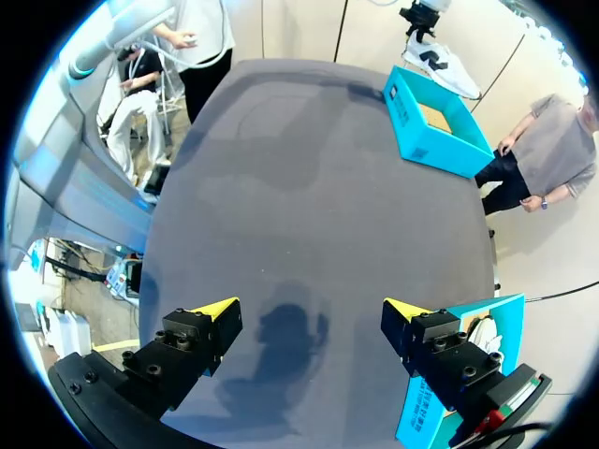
**Question:** How far is it from pixel x=363, y=259 over to pixel x=285, y=213? (Unit: inches)
**Answer:** They're about 7.4 inches apart.

**Question:** Camera-to-pixel x=171, y=115 range? (Unit: inches)
**Answer:** That's 57.3 inches.

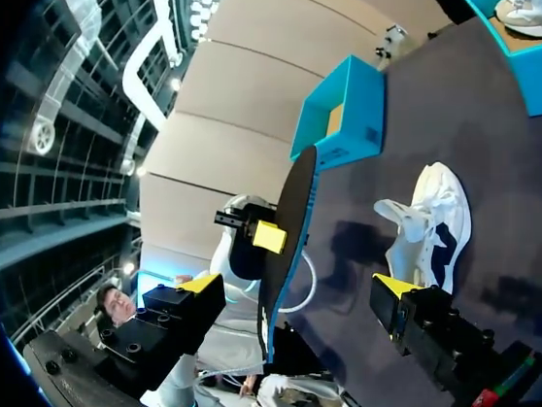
**Question:** How far is it from pixel x=296, y=140 over to pixel x=178, y=267? (Unit: inches)
**Answer:** They're about 70.9 inches apart.

**Question:** Camera-to-pixel x=380, y=38 range? (Unit: inches)
**Answer:** That's 61.0 inches.

